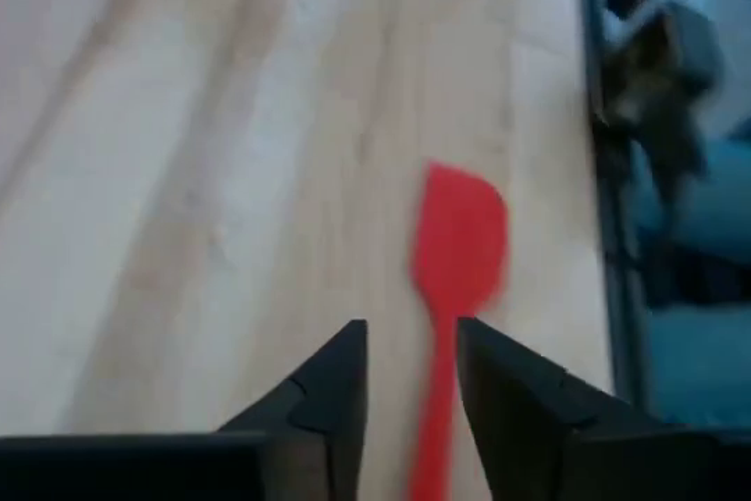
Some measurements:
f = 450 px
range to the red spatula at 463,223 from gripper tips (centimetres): 8.9
